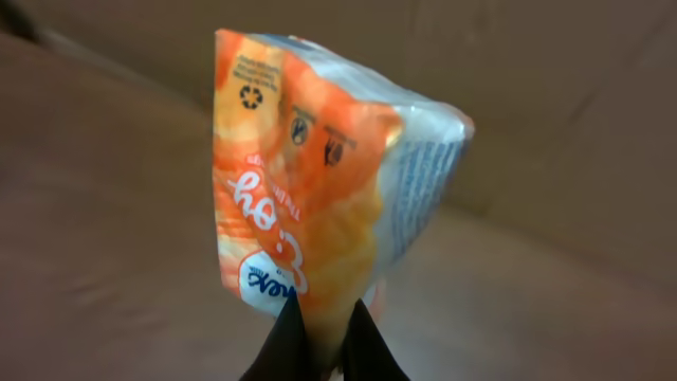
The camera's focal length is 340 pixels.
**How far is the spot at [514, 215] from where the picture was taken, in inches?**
It's about 15.3in away.

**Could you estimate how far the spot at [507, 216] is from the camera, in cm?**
It's roughly 39.5cm from the lens.

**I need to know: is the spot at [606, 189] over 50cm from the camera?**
no

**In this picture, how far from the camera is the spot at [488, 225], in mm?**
I'd say 414mm.

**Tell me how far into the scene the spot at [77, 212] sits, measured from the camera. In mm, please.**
Somewhere near 387mm.

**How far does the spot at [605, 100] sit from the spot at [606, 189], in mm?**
103mm

